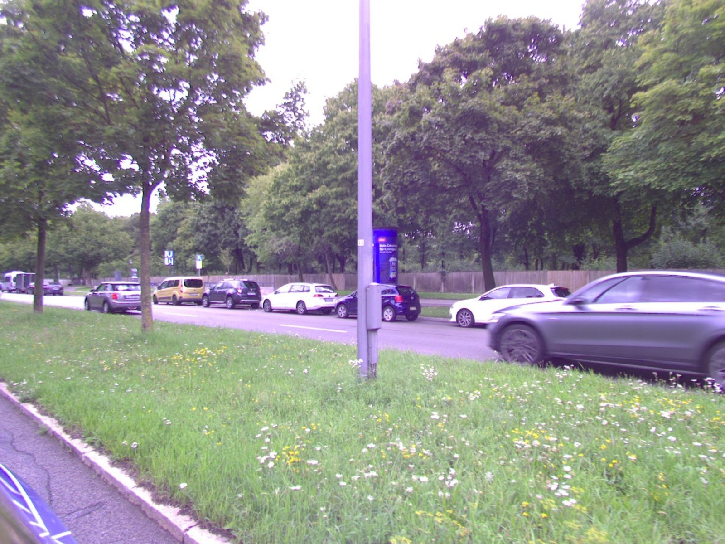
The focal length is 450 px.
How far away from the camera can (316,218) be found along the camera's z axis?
27.6 meters

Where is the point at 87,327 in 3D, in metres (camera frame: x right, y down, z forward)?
(-7.42, 1.46, 12.58)

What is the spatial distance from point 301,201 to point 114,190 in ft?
58.1

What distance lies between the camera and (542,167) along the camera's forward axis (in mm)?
14463

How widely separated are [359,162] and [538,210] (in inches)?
829

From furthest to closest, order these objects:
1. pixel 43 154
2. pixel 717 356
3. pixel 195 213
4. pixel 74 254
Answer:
pixel 195 213, pixel 74 254, pixel 43 154, pixel 717 356

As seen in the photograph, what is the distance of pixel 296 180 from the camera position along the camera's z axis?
27.4 meters

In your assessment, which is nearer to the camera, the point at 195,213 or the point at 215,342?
the point at 215,342

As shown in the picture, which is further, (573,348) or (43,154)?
(43,154)

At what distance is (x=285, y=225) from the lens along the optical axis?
28776 millimetres

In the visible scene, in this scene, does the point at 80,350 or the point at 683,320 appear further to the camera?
the point at 80,350

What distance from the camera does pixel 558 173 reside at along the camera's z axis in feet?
52.3

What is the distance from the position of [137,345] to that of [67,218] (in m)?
10.6

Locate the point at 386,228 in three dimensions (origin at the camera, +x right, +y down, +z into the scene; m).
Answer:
(1.18, -2.01, 21.61)

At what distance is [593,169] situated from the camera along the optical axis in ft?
56.8

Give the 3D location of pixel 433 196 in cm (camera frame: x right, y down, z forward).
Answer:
(293, -301, 1839)

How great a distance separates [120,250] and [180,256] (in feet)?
32.6

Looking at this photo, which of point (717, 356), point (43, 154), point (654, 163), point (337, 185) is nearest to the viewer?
point (717, 356)

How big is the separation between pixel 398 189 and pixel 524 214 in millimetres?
7952

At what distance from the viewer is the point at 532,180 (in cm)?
1426

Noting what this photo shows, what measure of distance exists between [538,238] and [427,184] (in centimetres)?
1133

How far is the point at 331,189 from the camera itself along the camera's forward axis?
2674 centimetres

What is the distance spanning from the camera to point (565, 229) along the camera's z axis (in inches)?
874
